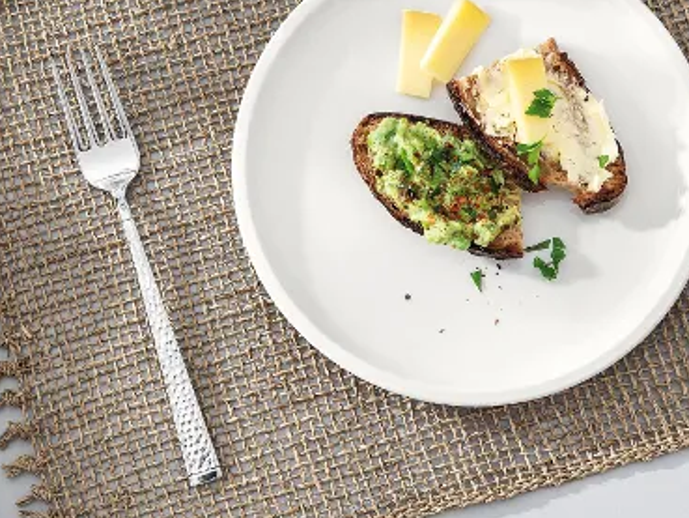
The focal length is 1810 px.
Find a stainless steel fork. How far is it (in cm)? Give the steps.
Pixel: (112, 178)
Opposite edges: (68, 55), (210, 481)
Size in the image = sqrt((210 - 68)**2 + (481 - 55)**2) = 449 px
True size ~ 22.2 cm
Distance from the camera = focal length * true size / size in the image = 1810 * 22.2 / 449 = 89.5 cm
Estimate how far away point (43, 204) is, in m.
0.900
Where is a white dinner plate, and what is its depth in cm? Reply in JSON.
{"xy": [430, 283], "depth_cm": 88.4}
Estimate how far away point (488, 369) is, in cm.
87.5
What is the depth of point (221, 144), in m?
0.907
